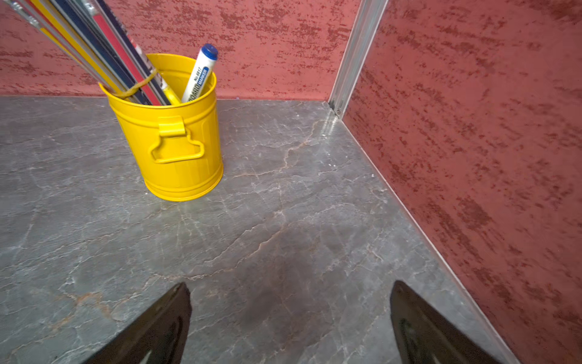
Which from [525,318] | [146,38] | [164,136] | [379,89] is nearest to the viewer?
[164,136]

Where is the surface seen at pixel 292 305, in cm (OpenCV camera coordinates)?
(0.5, 10.9, 18.8)

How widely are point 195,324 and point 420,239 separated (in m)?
0.27

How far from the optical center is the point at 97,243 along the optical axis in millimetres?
193

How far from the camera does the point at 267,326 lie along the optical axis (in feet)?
0.57

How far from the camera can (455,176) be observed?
279mm

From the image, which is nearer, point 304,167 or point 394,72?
point 304,167

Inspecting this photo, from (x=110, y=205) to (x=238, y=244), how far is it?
0.472 feet

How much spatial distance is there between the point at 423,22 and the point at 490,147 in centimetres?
19.3

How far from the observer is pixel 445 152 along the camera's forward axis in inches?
11.33

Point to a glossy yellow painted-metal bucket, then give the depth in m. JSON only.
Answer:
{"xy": [175, 139], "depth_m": 0.180}

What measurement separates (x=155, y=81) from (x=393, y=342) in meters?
0.29

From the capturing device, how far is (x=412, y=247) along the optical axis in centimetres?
25.2

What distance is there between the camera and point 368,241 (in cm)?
24.7

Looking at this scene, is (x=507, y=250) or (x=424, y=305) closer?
(x=424, y=305)

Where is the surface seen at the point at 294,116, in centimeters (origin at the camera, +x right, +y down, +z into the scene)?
(1.4, -11.3, 39.4)

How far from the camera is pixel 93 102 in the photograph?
31.8cm

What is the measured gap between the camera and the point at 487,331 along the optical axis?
0.664 feet
